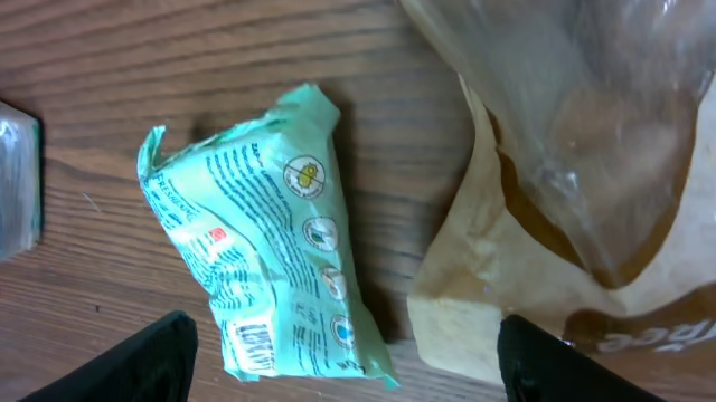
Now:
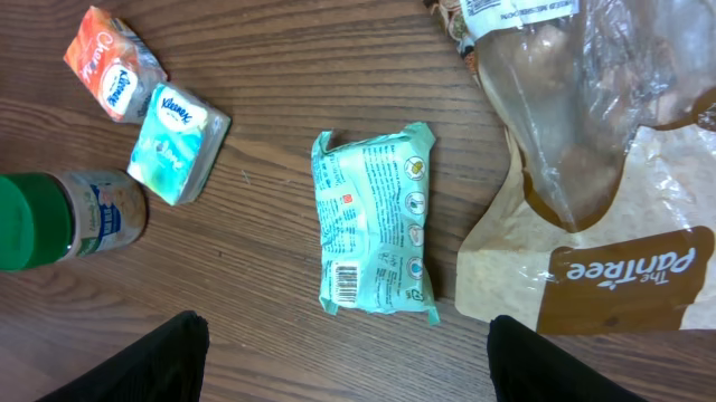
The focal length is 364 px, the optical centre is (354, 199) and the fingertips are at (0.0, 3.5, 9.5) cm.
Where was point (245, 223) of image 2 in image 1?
[113, 266]
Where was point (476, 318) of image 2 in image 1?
[452, 371]
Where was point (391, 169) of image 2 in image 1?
[263, 184]
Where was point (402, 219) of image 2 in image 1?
[308, 257]
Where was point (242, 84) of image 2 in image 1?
[34, 60]
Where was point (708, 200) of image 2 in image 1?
out of view
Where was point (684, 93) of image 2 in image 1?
out of view
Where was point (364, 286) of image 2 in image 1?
[281, 349]
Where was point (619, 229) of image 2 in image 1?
[698, 257]
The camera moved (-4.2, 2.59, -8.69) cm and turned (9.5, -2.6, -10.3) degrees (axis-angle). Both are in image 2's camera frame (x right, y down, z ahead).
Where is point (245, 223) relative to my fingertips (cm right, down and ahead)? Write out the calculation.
Same point in image 1: (113, 266)
Lens distortion: small
Without the rotation = (113, 266) rotated by (-9.5, 2.6, 10.3) degrees = (115, 284)
Parallax in x = 115 - 245 = -130 px
Pixels from centre = 115 - 354 = -239 px
Depth = (focal length * move right - pixels from centre * move ahead) / parallax = (364 * (-4.2) - (-239) * (-8.69)) / (-130) = (-1528.8 - 2076.91) / (-130) = -3605.71 / (-130) = 27.7 cm
Right of the camera = (x - centre x) * depth / focal length = (245 - 354) * 27.7 / 364 = -8.3 cm
Down from the camera = (y - centre y) * depth / focal length = (223 - 199) * 27.7 / 364 = 1.8 cm
Offset = (right, down, depth) - fingertips = (-8.3, 1.8, 27.7) - (0.0, 3.5, 9.5) = (-8.3, -1.7, 18.2) cm
Is that point where the fingertips would close? no
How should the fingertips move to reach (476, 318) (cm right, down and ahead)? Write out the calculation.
Same point in image 1: (452, 371)
Lens distortion: small
Without the rotation = (452, 371) rotated by (-9.5, 2.6, 10.3) degrees = (439, 473)
Parallax in y = 473 - 318 = 155 px
Pixels from centre = 473 - 199 = 274 px
Depth = (focal length * move down - pixels from centre * move ahead) / parallax = (364 * 2.59 - 274 * (-8.69)) / 155 = (942.76 - (-2381.06)) / 155 = 3323.82 / 155 = 21.4 cm
Right of the camera = (x - centre x) * depth / focal length = (476 - 354) * 21.4 / 364 = 7.2 cm
Down from the camera = (y - centre y) * depth / focal length = (318 - 199) * 21.4 / 364 = 7.0 cm
Offset = (right, down, depth) - fingertips = (7.2, 7.0, 21.4) - (0.0, 3.5, 9.5) = (7.2, 3.5, 11.9) cm
Is that point where the fingertips would close? no
